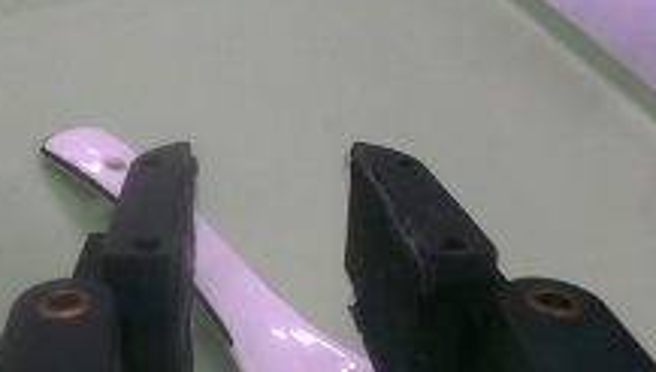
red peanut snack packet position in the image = Not in the image
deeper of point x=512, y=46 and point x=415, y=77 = point x=512, y=46
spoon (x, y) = x=279, y=355
